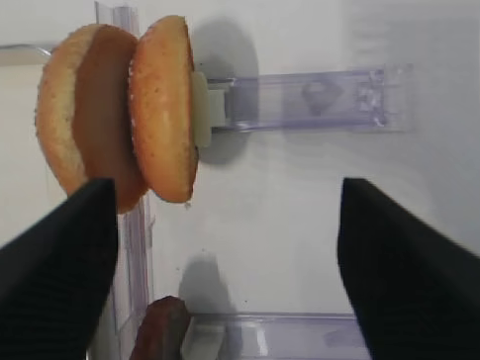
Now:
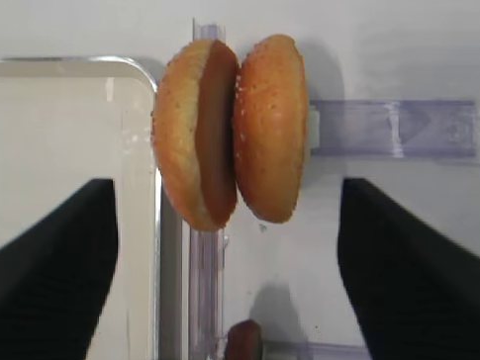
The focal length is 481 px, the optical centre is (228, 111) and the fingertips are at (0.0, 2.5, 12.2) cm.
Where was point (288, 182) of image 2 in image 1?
[177, 164]
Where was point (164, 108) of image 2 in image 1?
[42, 98]
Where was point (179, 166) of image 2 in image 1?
[59, 156]
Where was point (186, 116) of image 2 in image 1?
[62, 105]
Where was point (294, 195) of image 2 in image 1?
[187, 175]
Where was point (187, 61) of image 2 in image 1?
[67, 49]
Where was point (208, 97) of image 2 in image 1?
[90, 84]
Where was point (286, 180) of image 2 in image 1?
[175, 162]
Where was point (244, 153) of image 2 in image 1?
[136, 138]
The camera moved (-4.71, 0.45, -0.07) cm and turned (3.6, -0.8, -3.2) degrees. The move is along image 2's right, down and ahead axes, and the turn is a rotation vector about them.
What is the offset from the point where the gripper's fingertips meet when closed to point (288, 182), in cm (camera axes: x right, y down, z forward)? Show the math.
In image 1: (177, 164)
Lens distortion: small
Without the rotation = (177, 164) rotated by (-3.6, 0.8, 3.2) degrees = (180, 192)
Parallax in x = 180 - 288 = -108 px
Pixels from centre = 180 - 228 = -48 px
Depth = (focal length * move right - pixels from centre * move ahead) / parallax = (481 * (-4.71) - (-48) * (-0.07)) / (-108) = (-2265.51 - 3.36) / (-108) = -2268.87 / (-108) = 21.0 cm
Right of the camera = (x - centre x) * depth / focal length = (288 - 228) * 21.0 / 481 = 2.6 cm
Down from the camera = (y - centre y) * depth / focal length = (182 - 111) * 21.0 / 481 = 3.1 cm
From the fingertips = (right, down, depth) - fingertips = (2.6, 3.1, 21.0) - (0.0, 2.5, 12.2) = (2.6, 0.6, 8.8) cm
Is that point where the fingertips would close? no
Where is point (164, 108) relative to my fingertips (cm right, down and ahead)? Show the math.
In image 1: (42, 98)
Lens distortion: small
Without the rotation = (42, 98) rotated by (-3.6, 0.8, 3.2) degrees = (50, 118)
Parallax in x = 50 - 164 = -114 px
Pixels from centre = 50 - 228 = -178 px
Depth = (focal length * move right - pixels from centre * move ahead) / parallax = (481 * (-4.71) - (-178) * (-0.07)) / (-114) = (-2265.51 - 12.46) / (-114) = -2277.97 / (-114) = 20.0 cm
Right of the camera = (x - centre x) * depth / focal length = (164 - 228) * 20.0 / 481 = -2.7 cm
Down from the camera = (y - centre y) * depth / focal length = (108 - 111) * 20.0 / 481 = -0.1 cm
From the fingertips = (right, down, depth) - fingertips = (-2.7, -0.1, 20.0) - (0.0, 2.5, 12.2) = (-2.7, -2.6, 7.8) cm
Is that point where the fingertips would close? no
